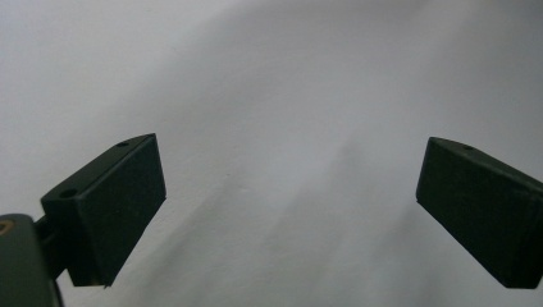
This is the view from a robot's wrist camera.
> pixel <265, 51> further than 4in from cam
Yes
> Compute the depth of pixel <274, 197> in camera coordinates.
Roughly 127mm.
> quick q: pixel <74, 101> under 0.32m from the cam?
Yes
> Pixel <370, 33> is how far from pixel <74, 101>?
Close to 181mm.
